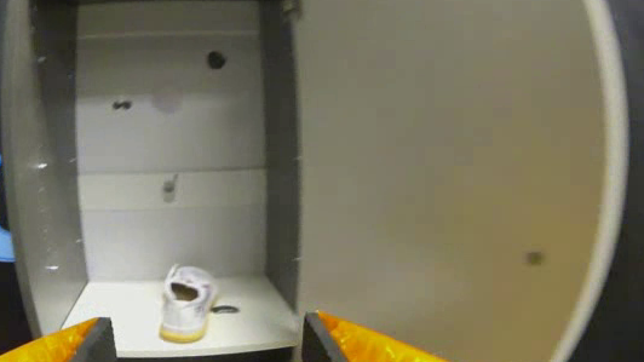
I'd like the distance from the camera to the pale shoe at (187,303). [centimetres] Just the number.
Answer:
48
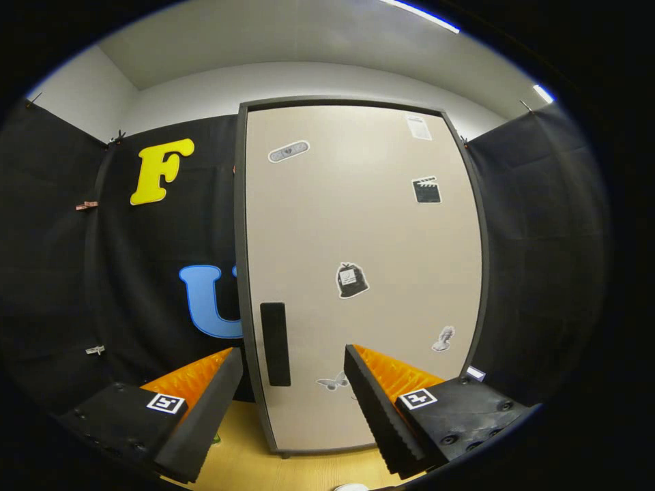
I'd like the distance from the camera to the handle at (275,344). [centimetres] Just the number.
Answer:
26
